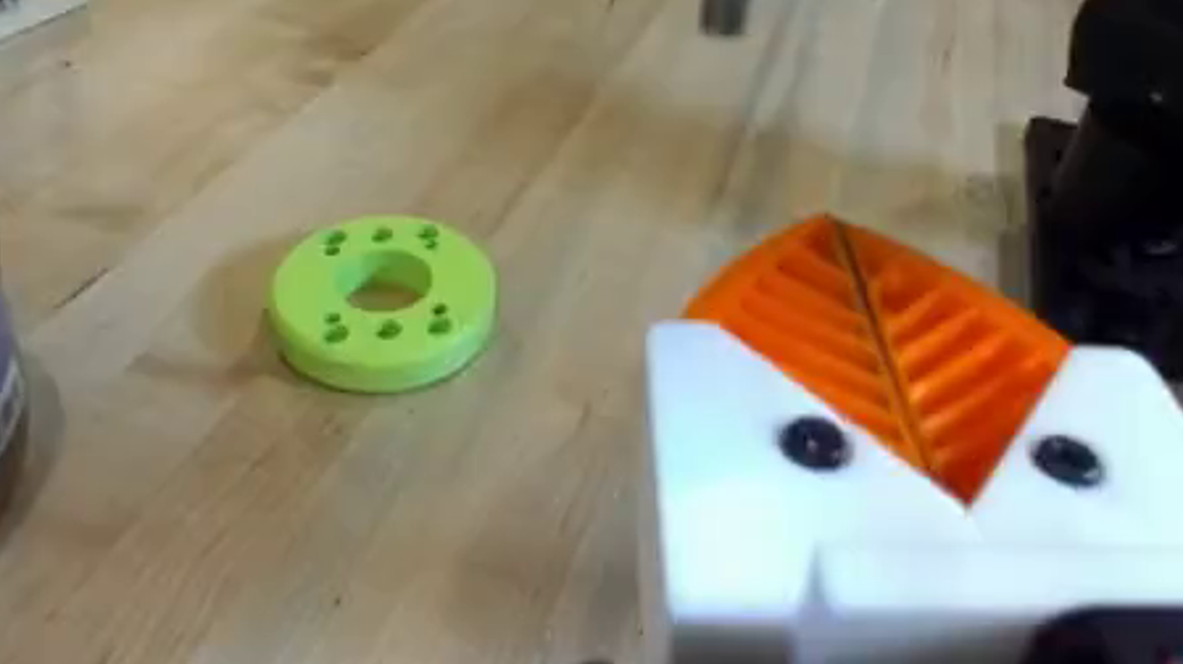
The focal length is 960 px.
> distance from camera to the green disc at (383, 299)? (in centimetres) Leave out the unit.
39.9
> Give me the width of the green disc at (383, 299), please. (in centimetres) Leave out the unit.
8.5
